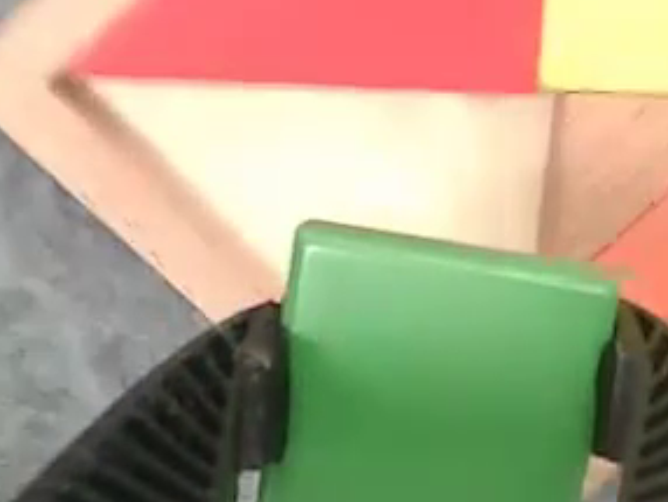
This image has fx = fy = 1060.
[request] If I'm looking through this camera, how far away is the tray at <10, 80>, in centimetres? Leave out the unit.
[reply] 15.5
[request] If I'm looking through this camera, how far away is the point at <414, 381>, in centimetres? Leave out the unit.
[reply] 12.6
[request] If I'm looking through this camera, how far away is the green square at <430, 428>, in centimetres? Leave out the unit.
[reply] 12.7
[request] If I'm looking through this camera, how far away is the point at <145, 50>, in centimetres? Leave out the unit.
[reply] 15.5
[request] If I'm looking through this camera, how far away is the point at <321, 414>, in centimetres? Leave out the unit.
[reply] 12.8
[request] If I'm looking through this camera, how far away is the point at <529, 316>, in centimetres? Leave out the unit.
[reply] 12.4
